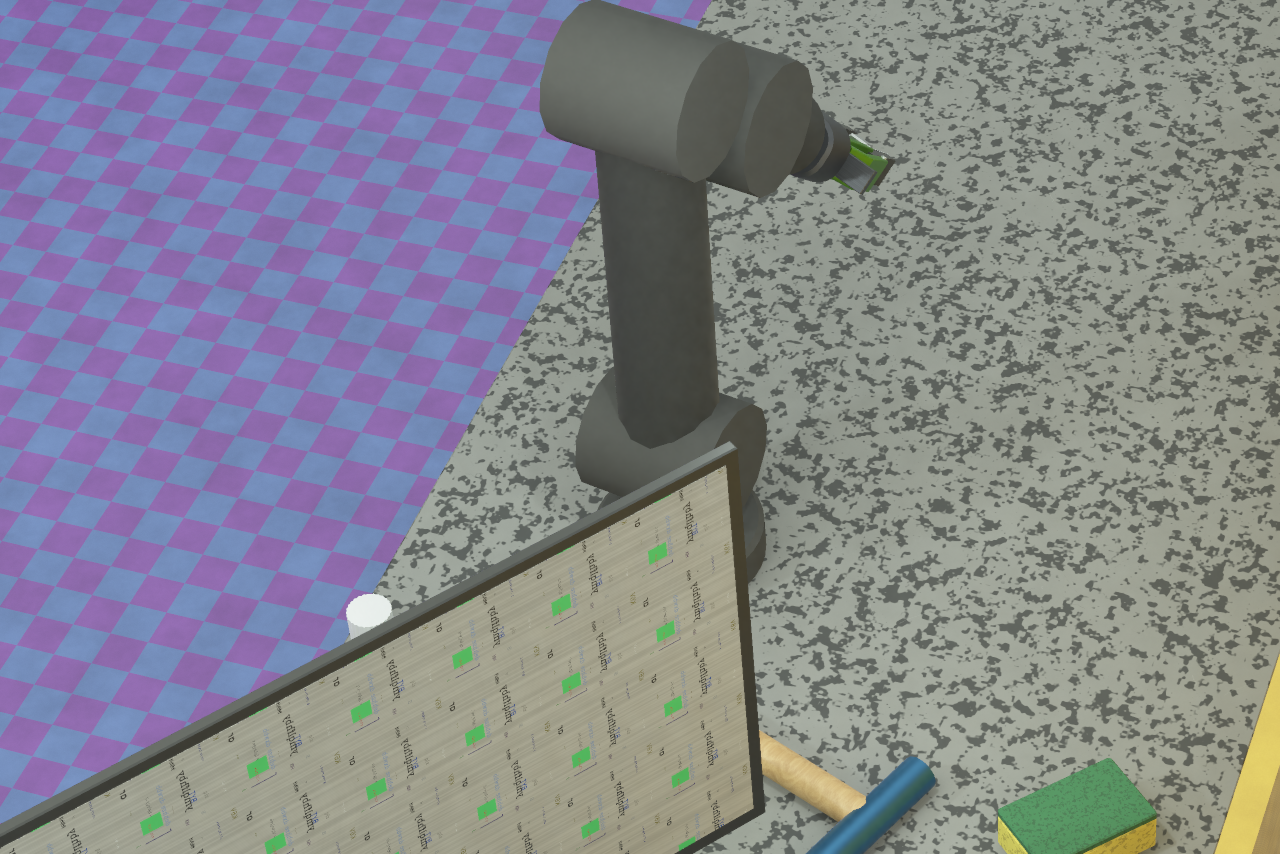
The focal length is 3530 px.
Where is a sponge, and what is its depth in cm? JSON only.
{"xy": [1080, 816], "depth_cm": 236.7}
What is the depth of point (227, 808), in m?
1.954
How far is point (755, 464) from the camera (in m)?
2.554
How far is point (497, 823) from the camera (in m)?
2.103
